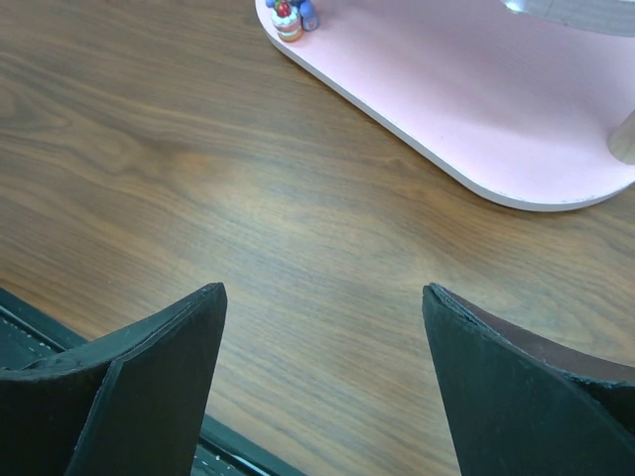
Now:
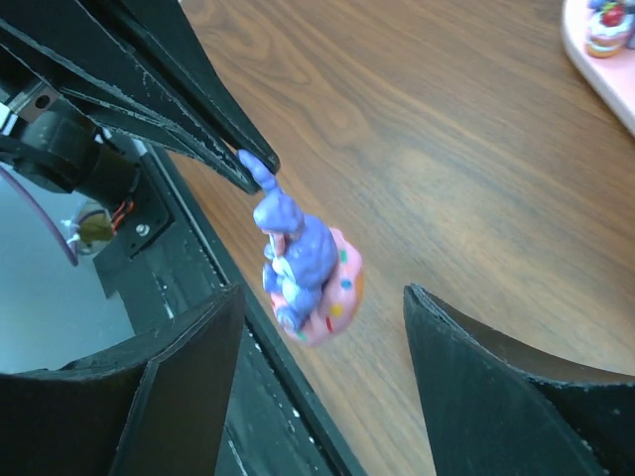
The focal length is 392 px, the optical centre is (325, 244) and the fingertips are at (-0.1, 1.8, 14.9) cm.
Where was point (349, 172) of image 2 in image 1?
[135, 189]
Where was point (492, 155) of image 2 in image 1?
[249, 135]
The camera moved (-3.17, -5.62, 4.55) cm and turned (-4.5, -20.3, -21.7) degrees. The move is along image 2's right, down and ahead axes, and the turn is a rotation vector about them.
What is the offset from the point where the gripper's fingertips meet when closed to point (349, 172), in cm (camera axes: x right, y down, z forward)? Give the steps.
Same point in image 1: (135, 189)
Lens distortion: small
With the camera's turn undone = (135, 189) rotated by (4.5, 20.3, 21.7) degrees = (318, 127)
Shift in y = 127 − 172 = -45 px
Pixels from centre = 127 − 244 = -117 px
Depth = (focal length × move down − pixels from centre × move ahead) / shift = (392 × (-5.62) − (-117) × 4.55) / (-45) = (-2203.04 − (-532.35)) / (-45) = -1670.69 / (-45) = 37.1 cm
Right of the camera = (x − centre x) × depth / focal length = (349 − 325) × 37.1 / 392 = 2.3 cm
Down from the camera = (y − centre y) × depth / focal length = (172 − 244) × 37.1 / 392 = -6.8 cm
From the fingertips = (right, down, depth) − fingertips = (2.3, -6.8, 37.1) − (-0.1, 1.8, 14.9) = (2.4, -8.6, 22.2) cm
If I closed now, would that point be between the fingertips? no
